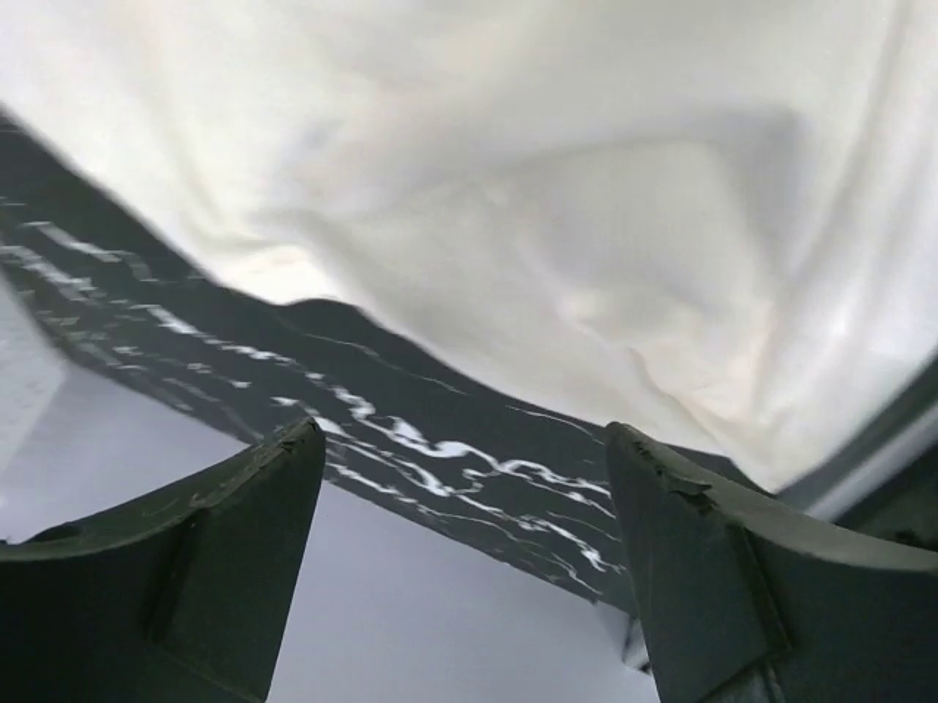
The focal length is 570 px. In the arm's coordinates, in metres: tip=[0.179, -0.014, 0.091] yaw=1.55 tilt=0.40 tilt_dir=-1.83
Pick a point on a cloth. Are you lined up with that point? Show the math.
Cloth: pixel (647, 213)
Going straight down, the gripper lands at: (549, 274)
Gap right in the image ≈ 0.028 m
Gap up in the image ≈ 0.034 m
Image right, in the arm's axes = (cos(yaw), sin(yaw)) = (cos(1.55), sin(1.55)) = (0.021, 1.000)
Image up, in the arm's axes = (-sin(yaw), cos(yaw)) = (-1.000, 0.021)
Move = gap right · image right + gap up · image up = 0.028 · (0.021, 1.000) + 0.034 · (-1.000, 0.021) = (-0.033, 0.029) m
New position = tip + move = (0.179, -0.014) + (-0.033, 0.029) = (0.146, 0.015) m
Length of the move = √((-0.033)² + 0.029²) = 0.044 m
Lined up (within 0.02 m)? 0.044 ≥ 0.02, so no
